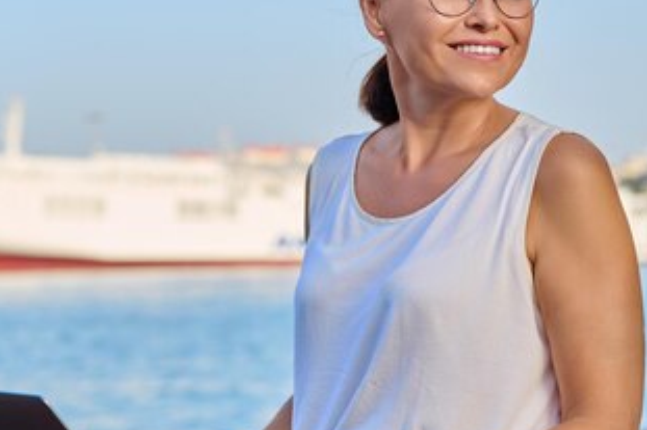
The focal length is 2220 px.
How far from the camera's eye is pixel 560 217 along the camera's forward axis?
1.69 meters

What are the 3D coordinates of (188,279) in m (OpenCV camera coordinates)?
(-2.14, 1.02, 35.40)

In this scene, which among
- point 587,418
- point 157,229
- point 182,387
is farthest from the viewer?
point 157,229

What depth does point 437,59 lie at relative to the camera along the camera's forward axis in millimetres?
1780

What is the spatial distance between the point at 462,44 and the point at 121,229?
34.4 metres

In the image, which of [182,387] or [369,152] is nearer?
[369,152]

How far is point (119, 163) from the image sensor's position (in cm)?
3683

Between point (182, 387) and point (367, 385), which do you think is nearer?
point (367, 385)

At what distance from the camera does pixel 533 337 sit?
5.59 ft

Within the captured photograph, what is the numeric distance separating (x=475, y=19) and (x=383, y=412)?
319 millimetres

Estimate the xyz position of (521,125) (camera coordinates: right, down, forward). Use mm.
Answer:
(158, -72, 1778)

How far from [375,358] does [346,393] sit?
53mm

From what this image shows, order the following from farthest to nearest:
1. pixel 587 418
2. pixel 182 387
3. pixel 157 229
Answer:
pixel 157 229
pixel 182 387
pixel 587 418

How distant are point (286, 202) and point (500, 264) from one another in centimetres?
3527

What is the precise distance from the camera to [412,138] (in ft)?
6.07

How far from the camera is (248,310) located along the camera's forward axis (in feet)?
88.0

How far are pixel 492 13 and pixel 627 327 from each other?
28cm

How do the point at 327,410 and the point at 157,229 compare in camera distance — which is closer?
the point at 327,410

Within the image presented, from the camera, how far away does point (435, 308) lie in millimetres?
1708

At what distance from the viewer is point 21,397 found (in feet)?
5.12

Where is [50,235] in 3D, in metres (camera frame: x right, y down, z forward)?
(-4.38, 0.33, 36.05)

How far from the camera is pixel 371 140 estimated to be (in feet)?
6.40

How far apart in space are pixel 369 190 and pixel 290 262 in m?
35.2
